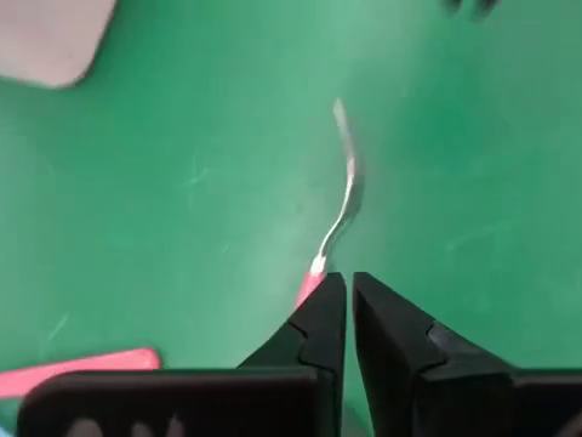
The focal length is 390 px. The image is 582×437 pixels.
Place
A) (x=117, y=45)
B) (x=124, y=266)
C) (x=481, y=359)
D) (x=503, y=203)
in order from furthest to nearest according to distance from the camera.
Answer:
(x=117, y=45) > (x=124, y=266) > (x=503, y=203) > (x=481, y=359)

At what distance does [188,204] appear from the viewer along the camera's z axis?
247 millimetres

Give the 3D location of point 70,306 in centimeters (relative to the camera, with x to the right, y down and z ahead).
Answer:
(-13.4, 5.4, 24.6)

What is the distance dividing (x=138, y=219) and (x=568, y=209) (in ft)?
0.822

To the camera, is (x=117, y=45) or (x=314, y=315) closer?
(x=314, y=315)

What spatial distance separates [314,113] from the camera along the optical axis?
0.244m

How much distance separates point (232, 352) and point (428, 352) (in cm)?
17.8

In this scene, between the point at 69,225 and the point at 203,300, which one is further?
the point at 69,225

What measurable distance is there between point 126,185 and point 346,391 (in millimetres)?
183

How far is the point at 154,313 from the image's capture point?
23.5cm

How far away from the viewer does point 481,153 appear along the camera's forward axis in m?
0.220

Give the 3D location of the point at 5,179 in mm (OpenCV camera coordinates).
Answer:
(-194, -27, 275)

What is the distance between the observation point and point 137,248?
247mm

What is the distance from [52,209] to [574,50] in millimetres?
338

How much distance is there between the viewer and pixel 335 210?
229mm

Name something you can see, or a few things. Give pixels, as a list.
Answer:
- pink fork (311, 282)

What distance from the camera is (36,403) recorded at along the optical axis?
0.037 metres

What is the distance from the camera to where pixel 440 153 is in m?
0.224
